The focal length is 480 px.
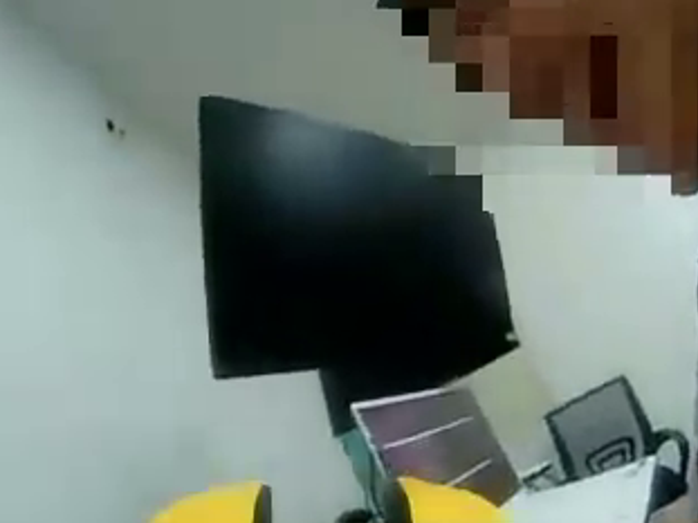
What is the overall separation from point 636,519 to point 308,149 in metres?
0.626

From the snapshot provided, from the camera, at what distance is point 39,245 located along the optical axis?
0.924 m

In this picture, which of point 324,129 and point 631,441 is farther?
point 631,441

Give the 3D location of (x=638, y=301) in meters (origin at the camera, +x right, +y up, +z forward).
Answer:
(1.529, -0.199, 2.172)

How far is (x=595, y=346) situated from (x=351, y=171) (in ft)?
6.901

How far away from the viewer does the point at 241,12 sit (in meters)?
1.372

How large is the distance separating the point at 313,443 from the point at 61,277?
4.350 feet

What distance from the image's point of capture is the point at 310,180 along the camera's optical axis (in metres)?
0.632

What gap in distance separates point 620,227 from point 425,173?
1.977 meters

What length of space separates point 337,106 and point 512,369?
5.295ft

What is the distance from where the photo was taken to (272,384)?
70.84 inches

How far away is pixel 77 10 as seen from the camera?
1.150 meters

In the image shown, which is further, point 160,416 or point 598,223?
point 598,223

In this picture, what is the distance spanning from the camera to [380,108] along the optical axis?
6.526ft

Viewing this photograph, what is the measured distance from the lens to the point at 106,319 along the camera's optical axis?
1.067 metres

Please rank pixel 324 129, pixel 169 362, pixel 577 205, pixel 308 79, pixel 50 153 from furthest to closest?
pixel 577 205 → pixel 308 79 → pixel 169 362 → pixel 50 153 → pixel 324 129

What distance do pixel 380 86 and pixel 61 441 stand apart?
5.501 ft

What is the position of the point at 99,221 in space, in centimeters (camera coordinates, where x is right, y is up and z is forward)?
(-68.6, 11.7, 118.7)

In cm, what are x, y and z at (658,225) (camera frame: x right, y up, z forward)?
(166.8, 20.5, 216.8)

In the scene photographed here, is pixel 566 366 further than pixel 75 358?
Yes

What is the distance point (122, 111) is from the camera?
4.997 feet

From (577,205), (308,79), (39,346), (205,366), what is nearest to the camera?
(39,346)

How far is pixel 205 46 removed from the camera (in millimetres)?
1460
